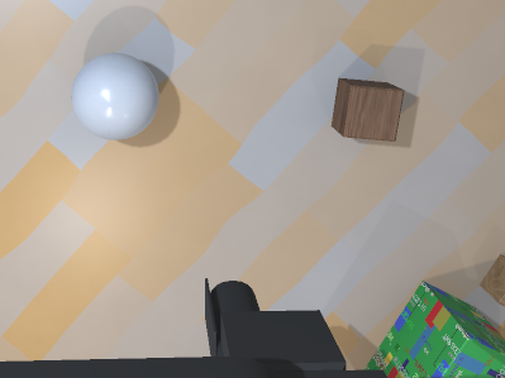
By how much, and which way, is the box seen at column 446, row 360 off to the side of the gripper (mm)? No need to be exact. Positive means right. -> +237
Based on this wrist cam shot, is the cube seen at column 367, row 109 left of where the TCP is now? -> Nope.
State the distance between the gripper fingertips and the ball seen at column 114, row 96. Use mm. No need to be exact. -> 272
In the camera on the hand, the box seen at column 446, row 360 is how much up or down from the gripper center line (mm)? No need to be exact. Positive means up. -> -187
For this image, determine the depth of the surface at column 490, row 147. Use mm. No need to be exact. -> 509
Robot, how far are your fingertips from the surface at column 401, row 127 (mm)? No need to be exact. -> 400
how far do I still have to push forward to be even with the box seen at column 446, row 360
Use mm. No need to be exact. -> 251
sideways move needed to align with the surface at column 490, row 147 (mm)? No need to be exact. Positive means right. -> +299
